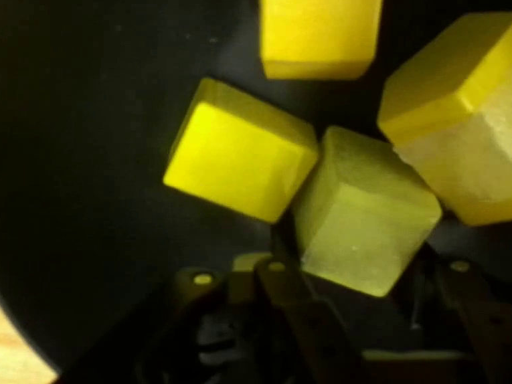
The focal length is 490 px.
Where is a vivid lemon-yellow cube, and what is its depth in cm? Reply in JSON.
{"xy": [240, 154], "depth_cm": 13.0}
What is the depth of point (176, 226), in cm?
16.4
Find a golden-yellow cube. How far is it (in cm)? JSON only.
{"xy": [484, 121], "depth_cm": 10.4}
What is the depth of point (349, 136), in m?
0.146
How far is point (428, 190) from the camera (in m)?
0.130
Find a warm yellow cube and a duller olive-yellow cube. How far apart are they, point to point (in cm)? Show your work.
Warm yellow cube: at (320, 25), depth ~ 11.0 cm
Duller olive-yellow cube: at (363, 215), depth ~ 12.5 cm
Difference across the image ~ 4.5 cm
Depth difference = 12.5 - 11.0 = 1.5 cm
Straight-line distance = sqrt(difference across the image**2 + depth difference**2) = sqrt(4.5**2 + 1.5**2) = 4.7 cm
